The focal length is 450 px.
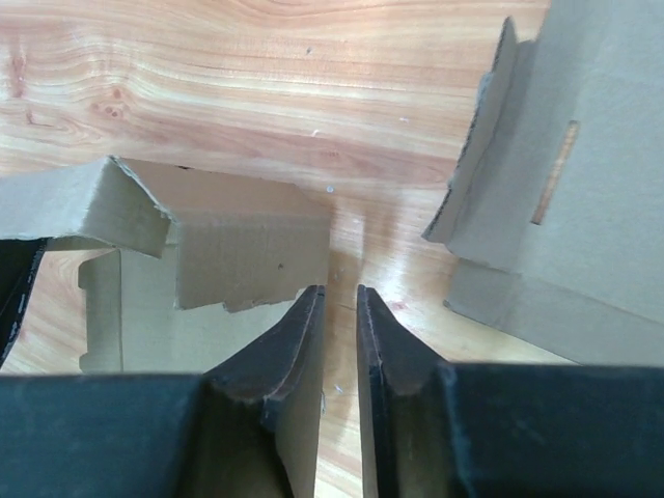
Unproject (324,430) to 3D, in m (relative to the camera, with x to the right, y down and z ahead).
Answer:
(-0.004, 0.087, 0.213)

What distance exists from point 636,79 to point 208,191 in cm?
15.3

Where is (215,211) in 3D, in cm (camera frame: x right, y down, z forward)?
(-3.5, -1.2, 13.6)

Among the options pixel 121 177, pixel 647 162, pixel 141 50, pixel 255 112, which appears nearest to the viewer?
pixel 121 177

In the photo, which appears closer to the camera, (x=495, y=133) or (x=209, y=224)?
(x=209, y=224)

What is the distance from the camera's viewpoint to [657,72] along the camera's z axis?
15.0 cm

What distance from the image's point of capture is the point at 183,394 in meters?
0.034

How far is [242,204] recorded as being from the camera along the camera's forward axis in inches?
5.89

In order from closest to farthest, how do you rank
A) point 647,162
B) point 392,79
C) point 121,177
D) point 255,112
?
point 121,177, point 647,162, point 392,79, point 255,112

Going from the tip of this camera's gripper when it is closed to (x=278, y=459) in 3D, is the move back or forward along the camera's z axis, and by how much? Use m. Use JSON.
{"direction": "back", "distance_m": 0.092}

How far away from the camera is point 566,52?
16.1 centimetres

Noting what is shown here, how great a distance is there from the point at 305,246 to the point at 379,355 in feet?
0.306

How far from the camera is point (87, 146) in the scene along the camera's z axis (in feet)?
0.876

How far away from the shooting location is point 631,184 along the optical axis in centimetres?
15.5

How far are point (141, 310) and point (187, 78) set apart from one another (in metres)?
0.132

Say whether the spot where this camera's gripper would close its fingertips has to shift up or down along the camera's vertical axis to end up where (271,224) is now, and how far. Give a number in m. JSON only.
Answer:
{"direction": "up", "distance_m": 0.026}

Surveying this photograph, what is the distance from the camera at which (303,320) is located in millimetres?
112

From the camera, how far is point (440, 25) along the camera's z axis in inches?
7.08

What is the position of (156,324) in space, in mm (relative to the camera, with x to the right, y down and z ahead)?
(-99, 42, 253)

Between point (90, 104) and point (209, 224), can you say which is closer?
point (209, 224)

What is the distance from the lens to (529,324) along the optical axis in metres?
0.168

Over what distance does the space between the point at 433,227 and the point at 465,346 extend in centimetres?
6.4

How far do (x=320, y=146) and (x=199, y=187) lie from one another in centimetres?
7.7

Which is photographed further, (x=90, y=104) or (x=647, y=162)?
(x=90, y=104)

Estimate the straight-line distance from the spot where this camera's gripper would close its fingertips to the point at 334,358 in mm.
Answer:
69

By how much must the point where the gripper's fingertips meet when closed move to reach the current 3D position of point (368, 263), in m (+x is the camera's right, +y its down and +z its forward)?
(0.020, -0.011, 0.049)

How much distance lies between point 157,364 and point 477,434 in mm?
255
